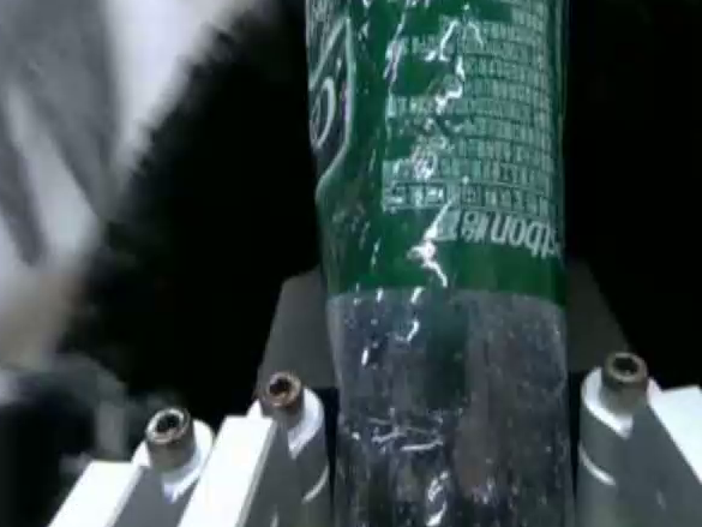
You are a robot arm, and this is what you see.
**Question:** Point x=17, y=184 is how far from the camera (inches)? Answer in a sentence.
**Answer:** I'd say 16 inches.

**Question:** Nearer to camera: point x=141, y=73, or point x=94, y=285? Answer in a sentence.
**Answer:** It looks like point x=94, y=285 is nearer.

**Question:** distance camera point x=52, y=246
Give it in inches. Tell me briefly.
**Answer:** Close to 17 inches.

**Question:** How much distance lies between point x=17, y=349 and point x=17, y=184, point to point (inches)? Tell me briefly.
**Answer:** Estimated: 4 inches.

**Question:** What's the depth to point x=9, y=64 (inches)? Tell me briefly.
**Answer:** Looks like 16 inches.

